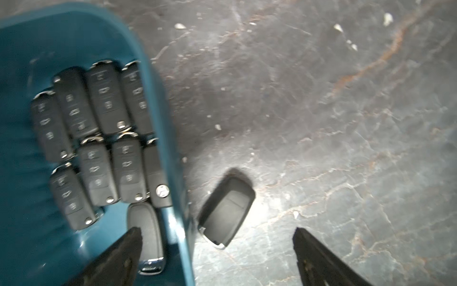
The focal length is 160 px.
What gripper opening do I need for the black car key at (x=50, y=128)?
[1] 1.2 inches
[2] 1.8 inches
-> 1
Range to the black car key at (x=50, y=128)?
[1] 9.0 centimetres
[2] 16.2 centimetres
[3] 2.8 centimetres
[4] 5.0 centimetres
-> 2
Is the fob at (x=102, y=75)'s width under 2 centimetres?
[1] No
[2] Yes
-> 1
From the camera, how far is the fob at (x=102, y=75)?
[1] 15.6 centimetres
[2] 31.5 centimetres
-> 1
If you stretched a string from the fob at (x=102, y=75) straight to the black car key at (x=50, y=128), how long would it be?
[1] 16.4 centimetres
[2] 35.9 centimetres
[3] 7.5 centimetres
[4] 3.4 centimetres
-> 3
